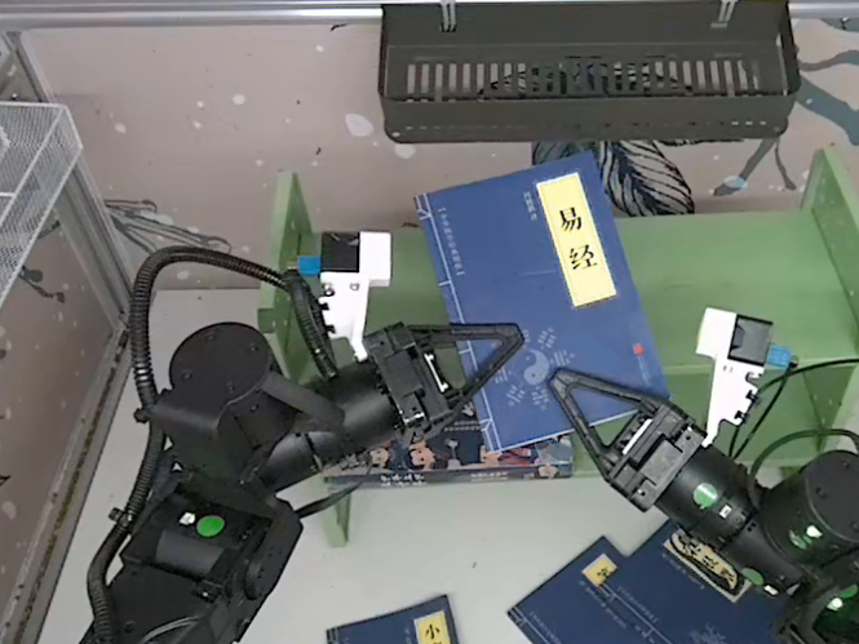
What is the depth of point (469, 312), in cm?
63.6
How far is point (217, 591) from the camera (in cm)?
51.5
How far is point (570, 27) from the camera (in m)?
0.95
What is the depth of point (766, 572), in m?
0.60
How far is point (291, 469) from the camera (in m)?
0.58
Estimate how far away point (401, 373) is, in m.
0.58
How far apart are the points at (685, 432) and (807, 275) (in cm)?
35.2
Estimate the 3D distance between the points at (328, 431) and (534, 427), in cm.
13.8
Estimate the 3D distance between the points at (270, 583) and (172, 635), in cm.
7.4
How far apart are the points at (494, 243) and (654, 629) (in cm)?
45.1
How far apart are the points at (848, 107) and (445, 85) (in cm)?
46.7
